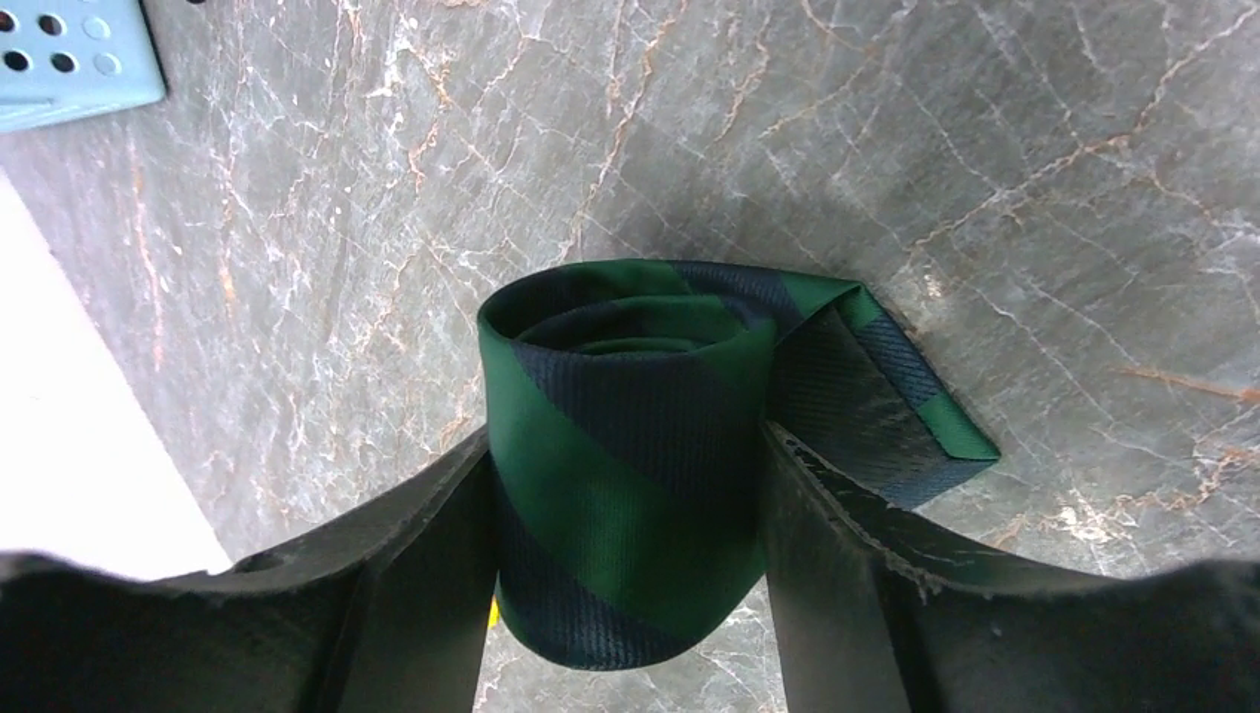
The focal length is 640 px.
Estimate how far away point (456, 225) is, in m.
0.218
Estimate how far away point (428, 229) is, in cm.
22.8
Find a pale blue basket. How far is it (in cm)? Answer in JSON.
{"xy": [80, 70], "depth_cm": 28.3}
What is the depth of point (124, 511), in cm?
55.3
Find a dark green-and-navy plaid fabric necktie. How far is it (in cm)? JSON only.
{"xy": [650, 355], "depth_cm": 11.1}
